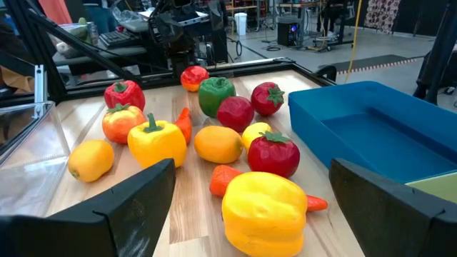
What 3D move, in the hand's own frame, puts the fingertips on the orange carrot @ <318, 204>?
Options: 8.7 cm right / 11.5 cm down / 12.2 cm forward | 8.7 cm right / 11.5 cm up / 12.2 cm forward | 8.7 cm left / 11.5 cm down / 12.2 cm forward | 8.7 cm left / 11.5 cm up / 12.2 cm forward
8.7 cm right / 11.5 cm down / 12.2 cm forward
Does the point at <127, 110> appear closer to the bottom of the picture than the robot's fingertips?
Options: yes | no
no
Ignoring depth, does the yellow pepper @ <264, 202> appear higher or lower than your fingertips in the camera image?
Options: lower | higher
lower
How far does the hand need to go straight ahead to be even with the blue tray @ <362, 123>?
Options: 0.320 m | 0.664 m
0.320 m
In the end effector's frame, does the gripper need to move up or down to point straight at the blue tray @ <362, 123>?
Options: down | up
down
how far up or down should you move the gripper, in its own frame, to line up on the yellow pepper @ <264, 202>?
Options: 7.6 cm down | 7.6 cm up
7.6 cm down
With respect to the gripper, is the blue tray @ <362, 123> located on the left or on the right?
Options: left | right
right
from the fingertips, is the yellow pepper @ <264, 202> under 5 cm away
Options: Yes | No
No
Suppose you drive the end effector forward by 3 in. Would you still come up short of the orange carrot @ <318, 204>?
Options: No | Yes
Yes
